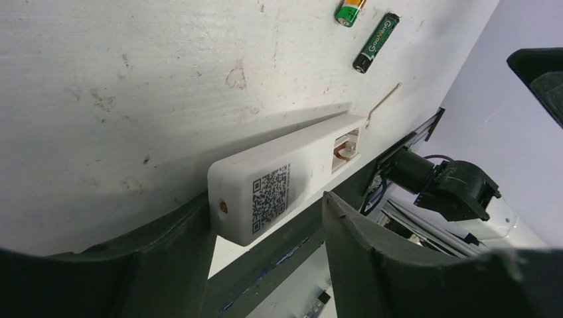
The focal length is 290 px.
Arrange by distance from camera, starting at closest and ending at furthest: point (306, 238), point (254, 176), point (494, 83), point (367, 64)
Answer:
point (254, 176)
point (367, 64)
point (306, 238)
point (494, 83)

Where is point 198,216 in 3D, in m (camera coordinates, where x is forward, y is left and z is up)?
(0.115, 0.033, -0.022)

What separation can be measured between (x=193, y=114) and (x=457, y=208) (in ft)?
1.426

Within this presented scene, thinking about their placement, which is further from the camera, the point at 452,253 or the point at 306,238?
the point at 452,253

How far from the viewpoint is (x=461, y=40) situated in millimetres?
442

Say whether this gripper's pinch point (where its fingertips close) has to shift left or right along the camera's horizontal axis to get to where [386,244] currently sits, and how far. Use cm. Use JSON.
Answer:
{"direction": "right", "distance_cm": 3.5}

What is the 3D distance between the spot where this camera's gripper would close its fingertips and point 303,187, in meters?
0.020

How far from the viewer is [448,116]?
699mm

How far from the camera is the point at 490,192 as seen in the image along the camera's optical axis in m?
0.420

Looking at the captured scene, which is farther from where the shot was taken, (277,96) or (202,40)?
(277,96)

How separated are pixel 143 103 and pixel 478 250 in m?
0.849

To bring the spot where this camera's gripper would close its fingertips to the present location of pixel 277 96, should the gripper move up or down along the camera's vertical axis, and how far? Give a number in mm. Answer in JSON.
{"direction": "up", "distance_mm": 51}

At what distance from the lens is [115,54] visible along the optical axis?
0.262 feet

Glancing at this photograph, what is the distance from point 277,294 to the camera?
0.385 meters

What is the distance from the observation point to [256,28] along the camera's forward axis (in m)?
0.115

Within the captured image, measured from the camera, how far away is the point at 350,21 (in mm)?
148

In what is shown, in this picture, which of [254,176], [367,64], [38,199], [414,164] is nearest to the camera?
[38,199]

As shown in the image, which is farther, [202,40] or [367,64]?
[367,64]

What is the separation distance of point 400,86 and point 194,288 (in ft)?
0.940

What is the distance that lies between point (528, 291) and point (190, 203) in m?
0.109

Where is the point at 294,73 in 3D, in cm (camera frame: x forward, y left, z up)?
(15.0, -0.8, 4.7)

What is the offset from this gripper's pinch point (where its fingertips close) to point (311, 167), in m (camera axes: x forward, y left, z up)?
(0.011, -0.022, 0.014)

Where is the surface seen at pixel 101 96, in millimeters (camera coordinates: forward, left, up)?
(83, 52, 19)

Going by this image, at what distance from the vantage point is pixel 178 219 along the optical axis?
101 millimetres

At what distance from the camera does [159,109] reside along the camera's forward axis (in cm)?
10.0

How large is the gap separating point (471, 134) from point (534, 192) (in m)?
0.179
